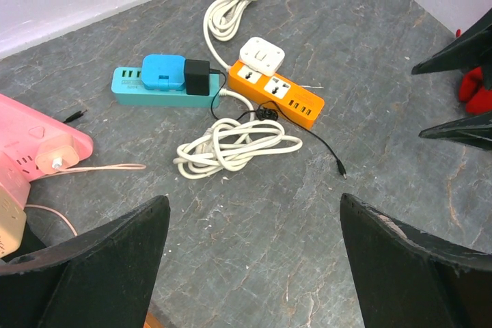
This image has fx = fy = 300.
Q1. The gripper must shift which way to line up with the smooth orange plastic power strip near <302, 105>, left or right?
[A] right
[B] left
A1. A

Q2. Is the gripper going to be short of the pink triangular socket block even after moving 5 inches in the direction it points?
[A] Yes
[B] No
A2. A

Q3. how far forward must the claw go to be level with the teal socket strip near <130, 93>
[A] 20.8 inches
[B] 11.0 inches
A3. B

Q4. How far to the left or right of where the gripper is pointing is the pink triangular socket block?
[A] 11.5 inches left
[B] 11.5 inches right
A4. A

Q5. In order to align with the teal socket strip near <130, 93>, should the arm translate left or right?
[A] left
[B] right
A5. A

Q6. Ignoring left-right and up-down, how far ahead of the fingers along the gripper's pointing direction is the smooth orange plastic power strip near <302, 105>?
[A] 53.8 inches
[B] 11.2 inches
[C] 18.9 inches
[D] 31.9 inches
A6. B

